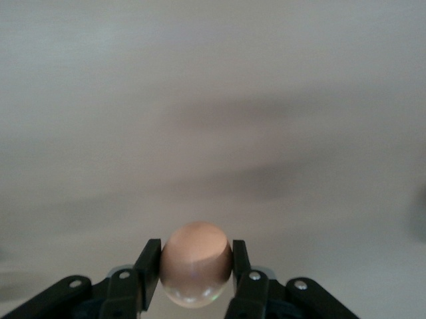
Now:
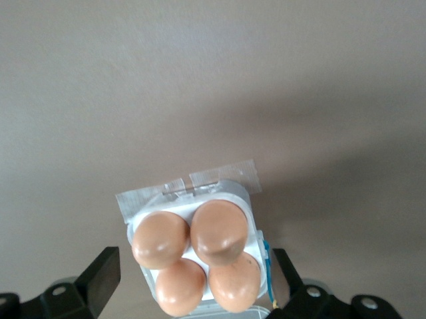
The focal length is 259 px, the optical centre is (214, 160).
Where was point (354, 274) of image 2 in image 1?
[66, 270]
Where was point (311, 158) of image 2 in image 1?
[18, 187]
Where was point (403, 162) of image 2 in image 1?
[84, 196]
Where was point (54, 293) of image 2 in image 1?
on the gripper
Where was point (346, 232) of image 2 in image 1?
[54, 240]
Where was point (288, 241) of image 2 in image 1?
[11, 246]
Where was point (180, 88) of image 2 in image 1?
out of view
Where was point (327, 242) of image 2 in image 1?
[41, 247]
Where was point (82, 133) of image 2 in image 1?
out of view
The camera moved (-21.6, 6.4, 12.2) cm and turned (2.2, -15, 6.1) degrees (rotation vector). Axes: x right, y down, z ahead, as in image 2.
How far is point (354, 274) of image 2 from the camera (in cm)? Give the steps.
Same point in image 1: (66, 270)
Lens distortion: small
With the camera's turn undone = (66, 270) rotated by (-2.2, 15, -6.1) degrees = (156, 281)
Disparity in x = 156 − 354 = -198 px
Pixels from centre = 156 − 214 = -58 px
Depth = (focal length × move right − pixels from centre × move ahead) / disparity = (259 × (-21.6) − (-58) × 12.2) / (-198) = (-5594.4 − (-707.6)) / (-198) = -4886.8 / (-198) = 24.7 cm
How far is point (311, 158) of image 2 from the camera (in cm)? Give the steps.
Same point in image 1: (18, 187)
Lens distortion: small
With the camera's turn undone = (18, 187) rotated by (-2.2, 15, -6.1) degrees = (112, 207)
Disparity in x = 112 − 311 = -199 px
Pixels from centre = 112 − 214 = -102 px
Depth = (focal length × move right − pixels from centre × move ahead) / disparity = (259 × (-21.6) − (-102) × 12.2) / (-199) = (-5594.4 − (-1244.4)) / (-199) = -4350 / (-199) = 21.9 cm
